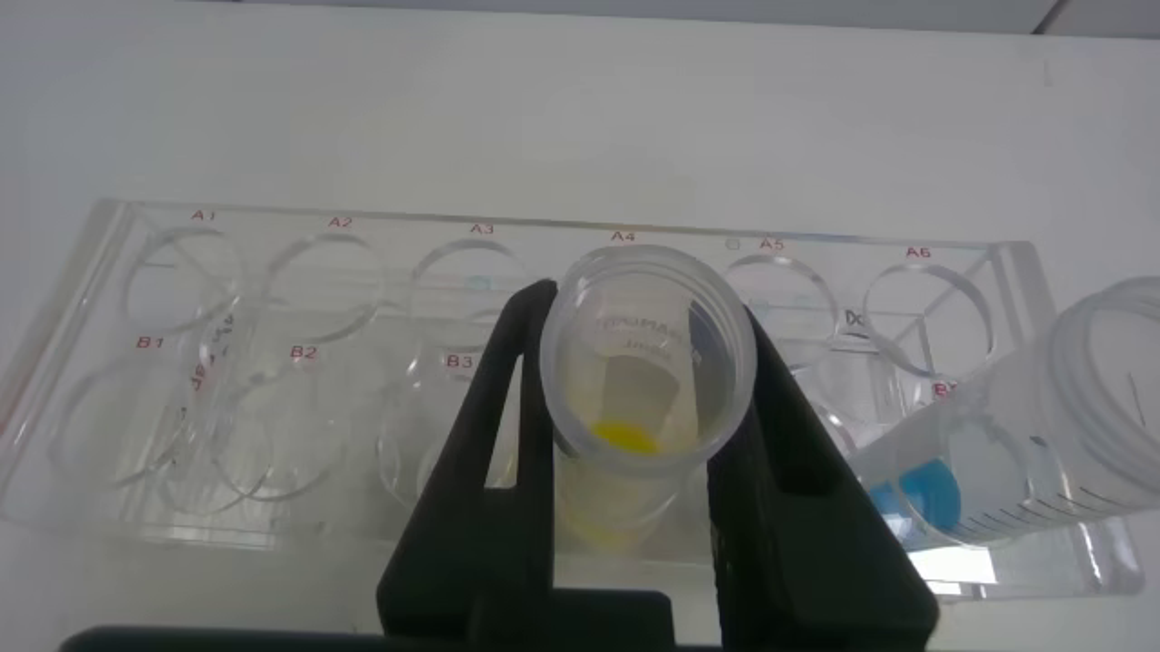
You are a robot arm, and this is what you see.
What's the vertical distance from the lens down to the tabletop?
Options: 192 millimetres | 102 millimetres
192 millimetres
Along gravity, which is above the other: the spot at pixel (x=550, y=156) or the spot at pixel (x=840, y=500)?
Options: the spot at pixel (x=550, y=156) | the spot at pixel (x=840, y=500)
the spot at pixel (x=840, y=500)
